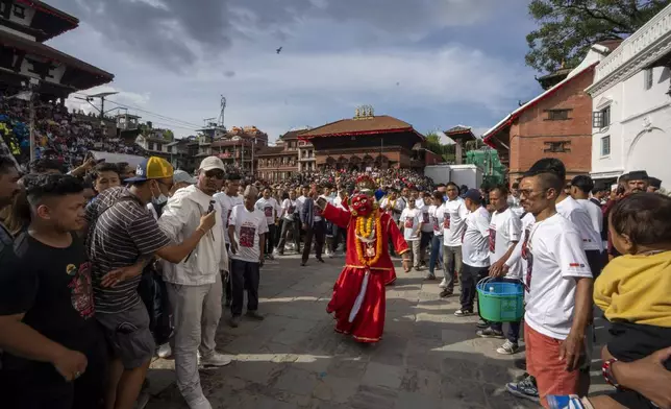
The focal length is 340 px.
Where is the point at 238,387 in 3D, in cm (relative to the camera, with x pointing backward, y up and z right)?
(-313, -168, -89)

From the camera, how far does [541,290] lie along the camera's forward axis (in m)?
2.38

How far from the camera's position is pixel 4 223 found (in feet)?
7.17

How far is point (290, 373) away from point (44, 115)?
91.5ft

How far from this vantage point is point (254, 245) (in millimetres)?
4871

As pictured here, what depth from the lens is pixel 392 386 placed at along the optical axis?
3223 millimetres

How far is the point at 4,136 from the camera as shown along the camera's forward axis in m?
13.7

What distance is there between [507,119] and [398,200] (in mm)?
16682

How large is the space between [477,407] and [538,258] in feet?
4.82

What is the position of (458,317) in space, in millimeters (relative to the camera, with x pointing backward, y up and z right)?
(-5027, -1667, 1821)

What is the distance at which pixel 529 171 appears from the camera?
270cm

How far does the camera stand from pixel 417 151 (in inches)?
1534

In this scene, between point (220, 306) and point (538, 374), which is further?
point (220, 306)

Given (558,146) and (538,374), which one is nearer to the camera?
(538,374)

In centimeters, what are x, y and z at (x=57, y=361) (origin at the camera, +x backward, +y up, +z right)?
(-160, -74, -130)

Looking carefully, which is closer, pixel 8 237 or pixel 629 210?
pixel 629 210

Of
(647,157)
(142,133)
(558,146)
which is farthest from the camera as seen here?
(142,133)

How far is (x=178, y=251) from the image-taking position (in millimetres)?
2414

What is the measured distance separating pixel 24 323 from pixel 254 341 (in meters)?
2.81

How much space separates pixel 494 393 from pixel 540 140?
2270 centimetres

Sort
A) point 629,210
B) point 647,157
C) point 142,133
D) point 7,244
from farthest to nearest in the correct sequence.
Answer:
point 142,133 → point 647,157 → point 7,244 → point 629,210

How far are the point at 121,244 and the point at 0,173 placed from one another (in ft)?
2.94

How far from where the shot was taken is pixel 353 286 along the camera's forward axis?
14.0 feet
